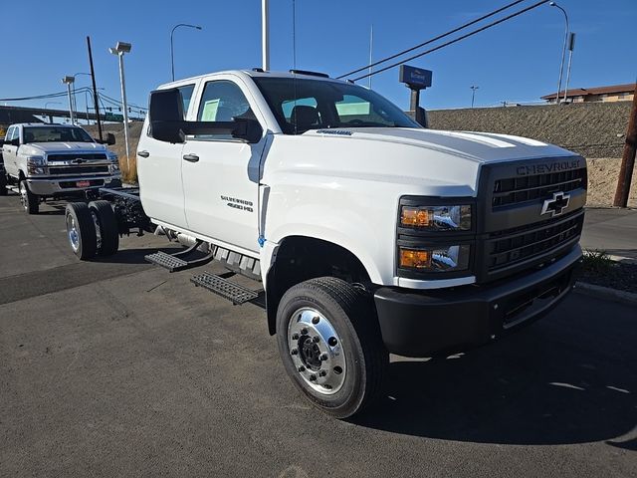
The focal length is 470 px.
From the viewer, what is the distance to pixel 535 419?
9.50 feet

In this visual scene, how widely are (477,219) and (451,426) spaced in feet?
4.27

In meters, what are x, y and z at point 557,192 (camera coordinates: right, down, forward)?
(1.48, -0.29, 2.92)

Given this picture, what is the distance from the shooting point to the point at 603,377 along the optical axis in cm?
337

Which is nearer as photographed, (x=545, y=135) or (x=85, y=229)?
(x=85, y=229)

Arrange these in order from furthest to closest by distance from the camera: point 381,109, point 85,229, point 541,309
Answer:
1. point 85,229
2. point 381,109
3. point 541,309

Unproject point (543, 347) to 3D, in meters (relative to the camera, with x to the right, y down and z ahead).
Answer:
(1.83, 0.88, 3.84)

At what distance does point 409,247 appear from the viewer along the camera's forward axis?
93.9 inches

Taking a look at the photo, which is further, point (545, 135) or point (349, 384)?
point (545, 135)

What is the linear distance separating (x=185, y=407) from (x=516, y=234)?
2.28m

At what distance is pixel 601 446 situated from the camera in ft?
8.68

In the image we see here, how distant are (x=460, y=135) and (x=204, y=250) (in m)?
2.73

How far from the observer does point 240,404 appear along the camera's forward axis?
3.06m

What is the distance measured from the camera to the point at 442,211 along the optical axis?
2357mm

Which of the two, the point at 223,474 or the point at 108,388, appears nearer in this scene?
the point at 223,474

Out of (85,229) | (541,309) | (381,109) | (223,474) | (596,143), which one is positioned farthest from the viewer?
(596,143)

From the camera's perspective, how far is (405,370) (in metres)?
3.52

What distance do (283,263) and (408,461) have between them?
4.94 ft

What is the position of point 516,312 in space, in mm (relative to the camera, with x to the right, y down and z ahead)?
(1151, 426, 2750)

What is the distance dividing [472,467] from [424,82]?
16.4m

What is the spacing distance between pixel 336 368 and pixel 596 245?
5954mm

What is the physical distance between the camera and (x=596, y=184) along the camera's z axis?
16.9 meters

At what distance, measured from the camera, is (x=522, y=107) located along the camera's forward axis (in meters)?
26.8
